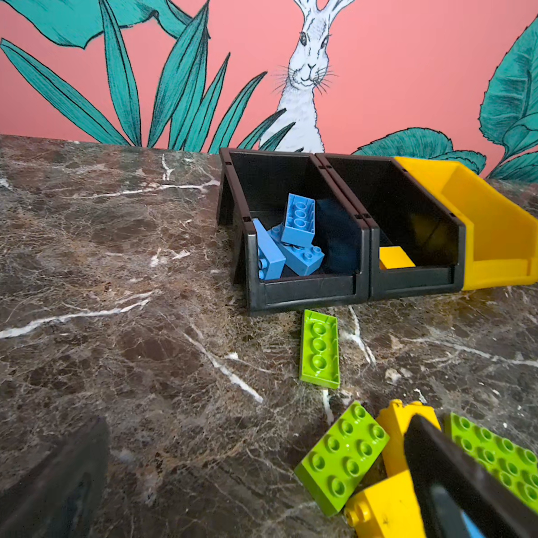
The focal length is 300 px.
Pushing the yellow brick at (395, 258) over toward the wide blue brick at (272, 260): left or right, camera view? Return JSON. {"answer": "left"}
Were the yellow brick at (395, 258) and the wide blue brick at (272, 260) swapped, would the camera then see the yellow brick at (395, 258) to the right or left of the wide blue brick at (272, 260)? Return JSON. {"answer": "left"}
